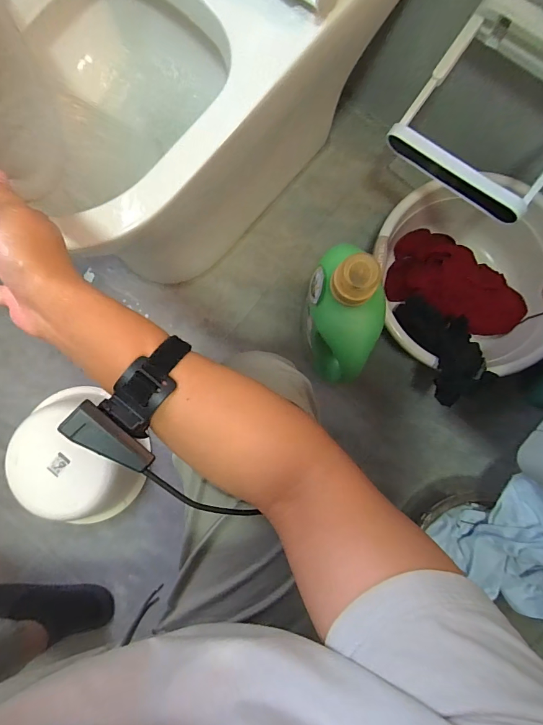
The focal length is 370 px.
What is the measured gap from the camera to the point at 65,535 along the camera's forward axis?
784 mm

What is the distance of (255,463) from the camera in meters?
0.273

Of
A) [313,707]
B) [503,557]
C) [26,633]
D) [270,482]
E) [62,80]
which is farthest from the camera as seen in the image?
[503,557]

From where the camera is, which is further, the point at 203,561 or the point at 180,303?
the point at 180,303

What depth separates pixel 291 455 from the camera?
266mm

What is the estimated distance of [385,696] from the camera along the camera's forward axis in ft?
0.564

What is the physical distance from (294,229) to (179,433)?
0.651 meters

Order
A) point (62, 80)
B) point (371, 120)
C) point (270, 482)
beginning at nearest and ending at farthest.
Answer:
point (270, 482) < point (62, 80) < point (371, 120)

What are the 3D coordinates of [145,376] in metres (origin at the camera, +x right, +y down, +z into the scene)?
(-0.093, 0.010, 0.273)

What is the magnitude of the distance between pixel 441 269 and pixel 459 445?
376 mm

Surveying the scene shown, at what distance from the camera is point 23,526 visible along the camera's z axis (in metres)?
0.784

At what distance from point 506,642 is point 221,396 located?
219 millimetres

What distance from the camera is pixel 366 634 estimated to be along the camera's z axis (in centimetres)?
20.2

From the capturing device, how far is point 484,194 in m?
0.538

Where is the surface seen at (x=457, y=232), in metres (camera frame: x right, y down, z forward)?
(0.404, -0.282, 0.797)

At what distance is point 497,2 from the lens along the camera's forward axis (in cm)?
50.1

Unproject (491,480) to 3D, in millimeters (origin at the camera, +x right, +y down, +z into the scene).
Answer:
(457, 244, 763)

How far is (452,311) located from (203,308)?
20.94 inches

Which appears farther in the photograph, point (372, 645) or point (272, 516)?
point (272, 516)

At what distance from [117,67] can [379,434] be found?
0.794 meters

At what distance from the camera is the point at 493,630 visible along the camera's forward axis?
199 millimetres

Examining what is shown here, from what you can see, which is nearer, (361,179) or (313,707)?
(313,707)

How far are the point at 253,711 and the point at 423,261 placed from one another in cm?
76.8
